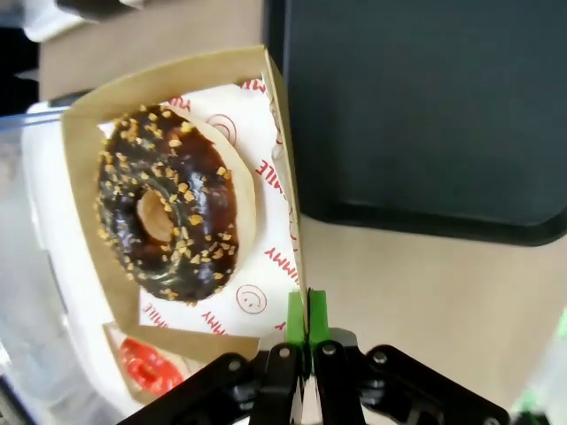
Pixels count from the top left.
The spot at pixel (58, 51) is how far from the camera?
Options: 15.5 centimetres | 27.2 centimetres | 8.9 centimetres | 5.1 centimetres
27.2 centimetres
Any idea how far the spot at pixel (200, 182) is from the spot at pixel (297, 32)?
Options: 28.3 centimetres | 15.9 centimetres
15.9 centimetres
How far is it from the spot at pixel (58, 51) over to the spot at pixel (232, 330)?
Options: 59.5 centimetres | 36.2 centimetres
36.2 centimetres
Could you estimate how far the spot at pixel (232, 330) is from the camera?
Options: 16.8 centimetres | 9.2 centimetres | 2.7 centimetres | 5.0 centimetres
16.8 centimetres
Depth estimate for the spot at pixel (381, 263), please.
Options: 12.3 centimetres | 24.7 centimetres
24.7 centimetres
